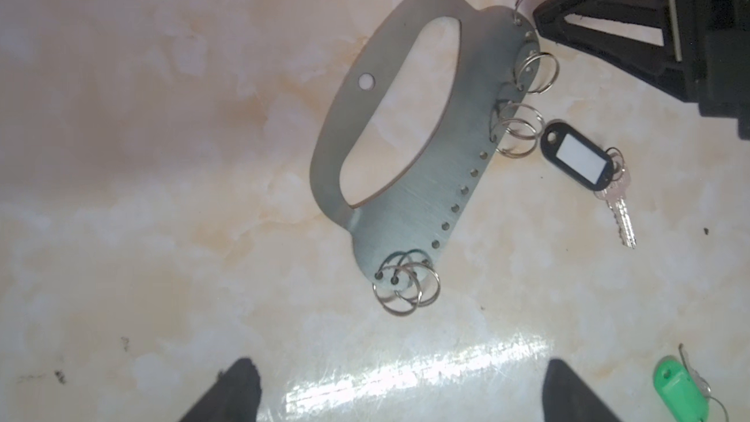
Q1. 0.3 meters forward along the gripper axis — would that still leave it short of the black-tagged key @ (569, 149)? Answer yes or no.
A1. no

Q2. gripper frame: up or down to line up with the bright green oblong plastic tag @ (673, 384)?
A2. down

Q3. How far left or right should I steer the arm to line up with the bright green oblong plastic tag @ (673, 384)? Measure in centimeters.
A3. right: 17.3 centimeters

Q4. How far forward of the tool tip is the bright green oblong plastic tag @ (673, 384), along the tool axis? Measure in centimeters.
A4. about 9.1 centimeters

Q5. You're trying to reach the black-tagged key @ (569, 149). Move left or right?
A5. right

